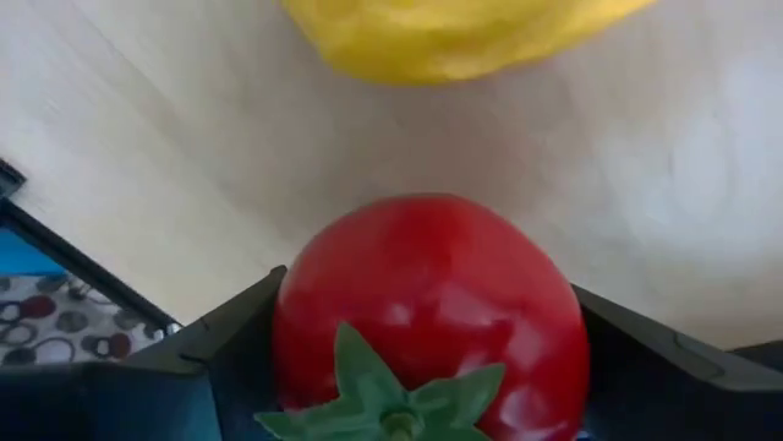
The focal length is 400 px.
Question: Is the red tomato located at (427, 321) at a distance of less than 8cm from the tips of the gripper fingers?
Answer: Yes

